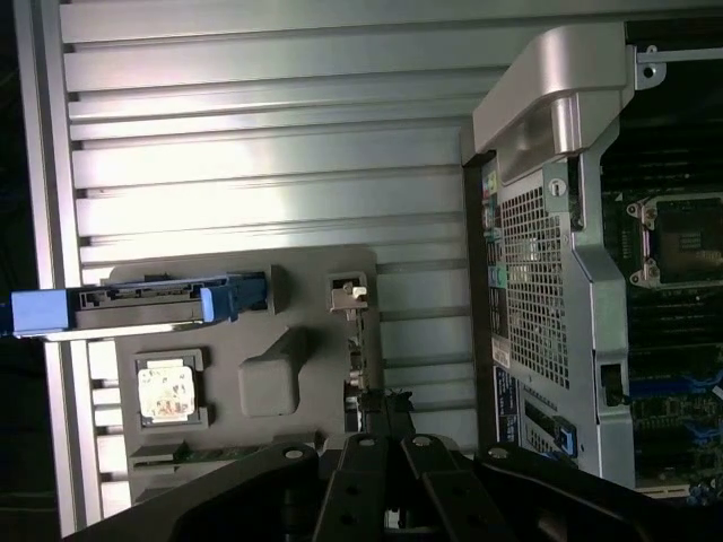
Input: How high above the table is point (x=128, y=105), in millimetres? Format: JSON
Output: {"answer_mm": 0}
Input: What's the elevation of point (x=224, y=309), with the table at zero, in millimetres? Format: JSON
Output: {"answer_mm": 155}
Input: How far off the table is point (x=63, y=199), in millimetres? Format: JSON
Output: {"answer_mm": 0}
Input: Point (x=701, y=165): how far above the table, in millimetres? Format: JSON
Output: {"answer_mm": 17}
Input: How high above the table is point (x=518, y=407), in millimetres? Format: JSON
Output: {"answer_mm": 16}
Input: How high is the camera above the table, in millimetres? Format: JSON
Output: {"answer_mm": 371}
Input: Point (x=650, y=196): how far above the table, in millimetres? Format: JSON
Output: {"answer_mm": 17}
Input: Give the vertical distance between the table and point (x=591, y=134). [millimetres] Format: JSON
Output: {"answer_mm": 163}
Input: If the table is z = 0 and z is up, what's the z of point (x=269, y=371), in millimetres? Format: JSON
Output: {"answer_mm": 146}
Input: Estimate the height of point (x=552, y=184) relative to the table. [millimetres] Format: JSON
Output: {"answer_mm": 151}
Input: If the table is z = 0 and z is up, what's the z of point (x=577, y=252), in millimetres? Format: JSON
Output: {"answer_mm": 153}
